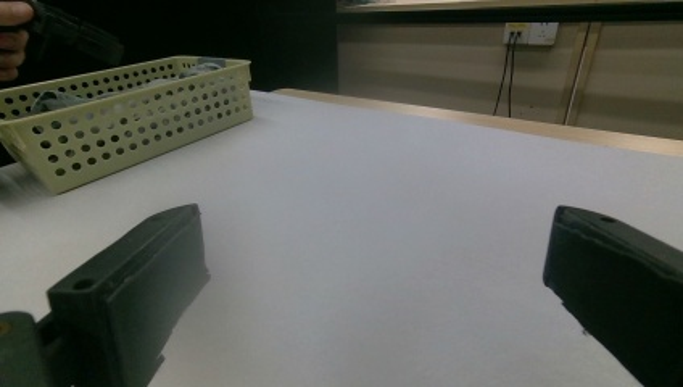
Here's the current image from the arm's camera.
### ok so the wall socket at x=530, y=31 and the point at x=229, y=197, which one is further away from the camera in this shot
wall socket at x=530, y=31

### What is the distance between the wall socket at x=530, y=31 and the point at x=514, y=191, measured point to point, in mm?
1223

### Camera distance of the point at x=593, y=60, in mm?
1208

